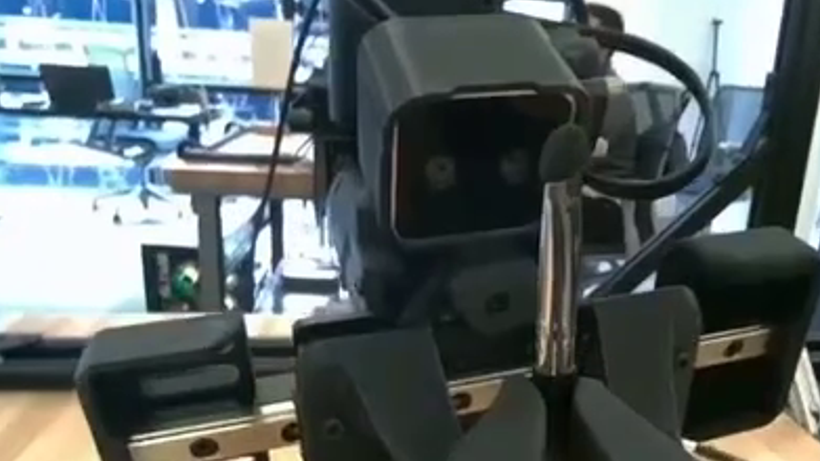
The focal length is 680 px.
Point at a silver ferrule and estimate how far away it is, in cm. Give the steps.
Pixel: (563, 198)
Opposite edges: (555, 376), (563, 183)
Size in pixels = sqrt((563 - 555)**2 + (376 - 183)**2) = 193 px
Actual size ~ 3.0 cm
Depth = focal length * actual size / size in pixels = 680 * 3.0 / 193 = 10.6 cm
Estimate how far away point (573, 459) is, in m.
0.09
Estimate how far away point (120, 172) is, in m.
3.60
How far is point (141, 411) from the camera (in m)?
0.16
